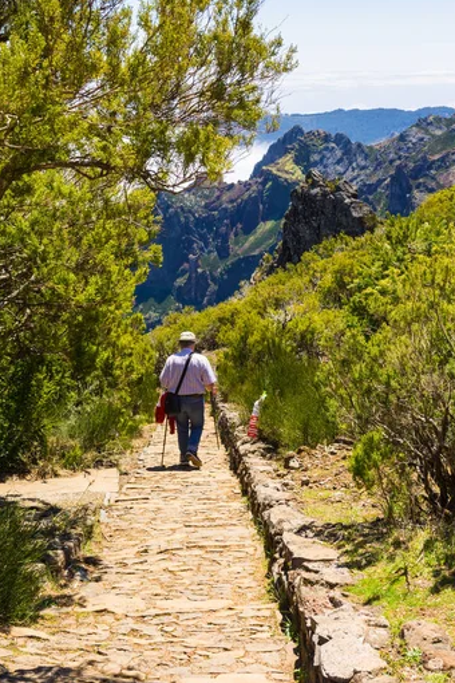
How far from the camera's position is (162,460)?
11.8m

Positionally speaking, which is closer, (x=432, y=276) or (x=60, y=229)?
(x=432, y=276)

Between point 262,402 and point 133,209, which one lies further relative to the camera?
point 262,402

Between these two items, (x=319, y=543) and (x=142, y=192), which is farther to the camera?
(x=142, y=192)

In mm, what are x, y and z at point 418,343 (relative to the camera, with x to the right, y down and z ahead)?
(1682, 17, 6333)

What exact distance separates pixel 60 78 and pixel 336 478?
5.44m

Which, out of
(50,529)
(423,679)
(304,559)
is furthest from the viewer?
(50,529)

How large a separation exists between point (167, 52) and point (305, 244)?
226 feet

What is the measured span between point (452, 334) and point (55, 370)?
21.4ft

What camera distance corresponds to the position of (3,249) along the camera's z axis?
8280 millimetres

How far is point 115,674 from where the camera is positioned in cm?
445

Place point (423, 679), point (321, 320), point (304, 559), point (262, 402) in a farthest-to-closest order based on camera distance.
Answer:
point (321, 320)
point (262, 402)
point (304, 559)
point (423, 679)

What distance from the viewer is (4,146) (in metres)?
5.23

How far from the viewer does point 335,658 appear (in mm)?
3704

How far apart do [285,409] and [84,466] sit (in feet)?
10.6

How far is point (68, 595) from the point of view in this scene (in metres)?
5.96

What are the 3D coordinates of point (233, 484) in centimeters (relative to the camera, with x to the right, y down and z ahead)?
(9, 214, 1085)

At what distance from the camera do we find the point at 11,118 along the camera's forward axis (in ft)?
16.7

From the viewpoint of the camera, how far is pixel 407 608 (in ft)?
15.0

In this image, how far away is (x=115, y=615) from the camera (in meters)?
5.61

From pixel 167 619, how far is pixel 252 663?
1031mm

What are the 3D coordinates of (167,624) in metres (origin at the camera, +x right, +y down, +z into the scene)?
(-0.44, 2.11, 5.43)

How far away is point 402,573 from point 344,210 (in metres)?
71.1
